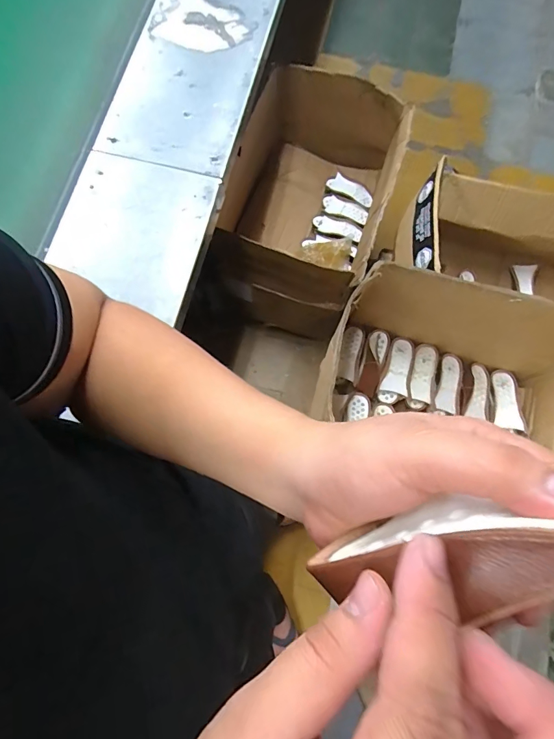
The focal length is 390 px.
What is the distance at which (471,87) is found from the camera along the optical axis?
5.463 feet

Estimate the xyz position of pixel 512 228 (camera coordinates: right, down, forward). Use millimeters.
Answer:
(638, -382, 1065)

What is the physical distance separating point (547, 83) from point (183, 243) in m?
2.237

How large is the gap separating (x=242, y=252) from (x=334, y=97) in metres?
0.694

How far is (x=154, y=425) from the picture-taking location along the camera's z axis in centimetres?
28.6

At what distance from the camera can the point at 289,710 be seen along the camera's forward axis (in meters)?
0.130

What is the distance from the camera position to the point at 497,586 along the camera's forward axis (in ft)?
0.446

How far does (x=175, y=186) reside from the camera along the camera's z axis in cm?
69.8

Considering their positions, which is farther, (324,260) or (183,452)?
(324,260)

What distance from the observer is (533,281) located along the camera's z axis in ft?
4.012

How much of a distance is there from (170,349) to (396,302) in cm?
69.9

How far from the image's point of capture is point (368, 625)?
137 millimetres

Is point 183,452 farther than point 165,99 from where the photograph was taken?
No

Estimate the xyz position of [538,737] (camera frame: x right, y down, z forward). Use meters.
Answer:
(0.071, 0.100, 0.107)

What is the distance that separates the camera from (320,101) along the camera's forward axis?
1301 millimetres

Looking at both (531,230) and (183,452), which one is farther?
(531,230)

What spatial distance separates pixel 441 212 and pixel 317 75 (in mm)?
585

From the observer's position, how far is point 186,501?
36.3cm

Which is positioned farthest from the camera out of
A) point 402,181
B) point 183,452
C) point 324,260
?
point 402,181

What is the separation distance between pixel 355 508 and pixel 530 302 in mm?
764

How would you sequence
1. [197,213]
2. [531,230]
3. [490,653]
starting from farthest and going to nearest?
[531,230] > [197,213] > [490,653]

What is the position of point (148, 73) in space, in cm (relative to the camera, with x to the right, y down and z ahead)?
(-24.6, -56.7, 75.3)

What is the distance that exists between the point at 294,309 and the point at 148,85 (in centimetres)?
74.5
